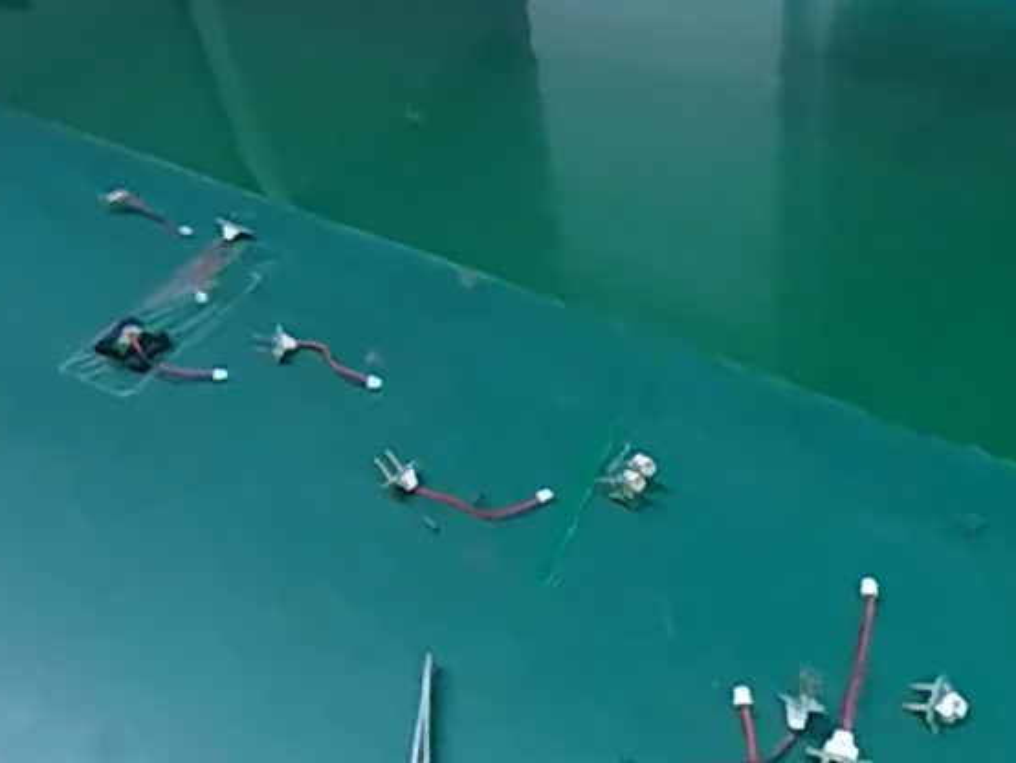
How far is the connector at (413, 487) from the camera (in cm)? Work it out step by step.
Edges: (372, 462), (551, 504)
Physical size ≈ 6.3 cm
Apparent size = sqrt((551 - 372)^2 + (504 - 462)^2) = 184 px
Focal length ≈ 1140 px
Distance = focal length * physical size / apparent size = 1140 * 6.3 / 184 = 39.0 cm
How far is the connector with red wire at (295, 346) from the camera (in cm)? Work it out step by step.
Edges: (268, 339), (382, 388)
Physical size ≈ 4.9 cm
Apparent size = sqrt((382 - 268)^2 + (388 - 339)^2) = 124 px
Distance = focal length * physical size / apparent size = 1140 * 4.9 / 124 = 45.0 cm
